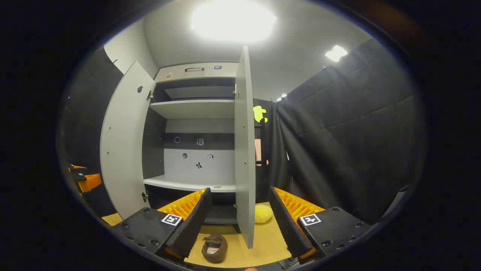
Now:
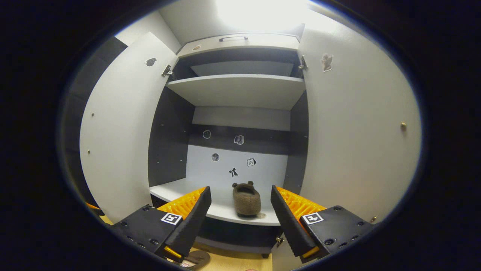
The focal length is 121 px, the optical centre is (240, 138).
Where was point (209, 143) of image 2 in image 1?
[179, 146]
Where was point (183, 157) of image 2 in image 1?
[161, 157]
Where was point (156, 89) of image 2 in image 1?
[144, 109]
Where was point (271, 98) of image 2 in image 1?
[219, 112]
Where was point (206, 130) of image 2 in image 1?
[176, 136]
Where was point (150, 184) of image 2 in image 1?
[144, 178]
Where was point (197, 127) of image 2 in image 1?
[169, 135]
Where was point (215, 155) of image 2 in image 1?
[185, 154]
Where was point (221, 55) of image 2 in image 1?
[186, 82]
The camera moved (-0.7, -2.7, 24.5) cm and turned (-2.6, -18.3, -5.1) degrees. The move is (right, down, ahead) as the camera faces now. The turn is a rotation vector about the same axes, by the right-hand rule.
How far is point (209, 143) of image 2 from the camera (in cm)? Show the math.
In image 1: (179, 146)
Lens distortion: too large to triangulate
Depth ~ 57.4 cm
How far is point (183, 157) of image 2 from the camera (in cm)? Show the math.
In image 1: (161, 157)
Lens distortion: too large to triangulate
Depth ~ 55.7 cm
